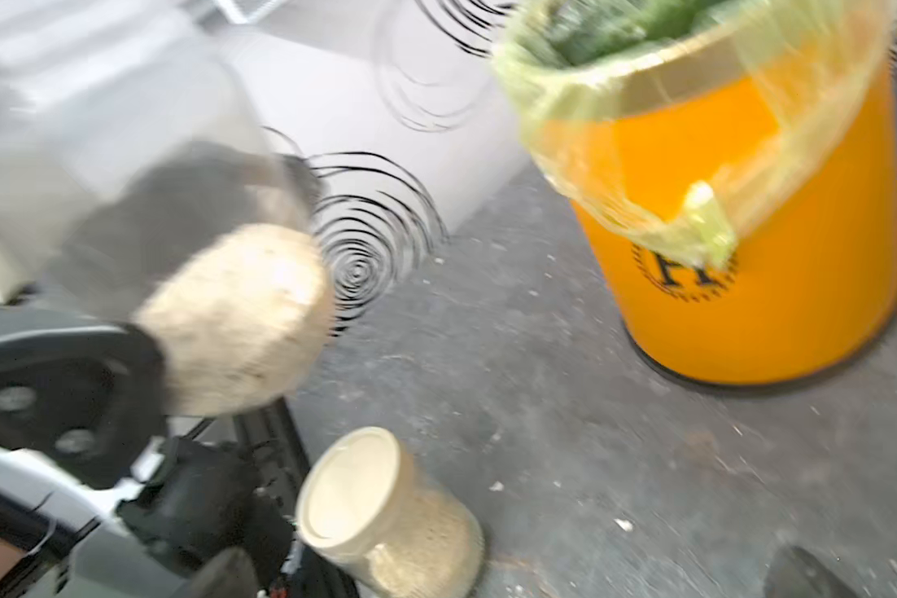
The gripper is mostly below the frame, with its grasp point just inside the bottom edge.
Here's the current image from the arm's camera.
- How far must I push the gripper forward so the fingertips line up with the lid near (354,480)?
- 7.9 inches
- How far does the hand need to go straight ahead to be even with the jar near (381,521)?
- 6.8 inches
- how much do we shift the wrist sideways to center the fingers on the lid near (354,480)
- left by 4.3 inches
- Is the gripper currently to the right of the jar near (381,521), so that it must move left? Answer yes or no.
- yes
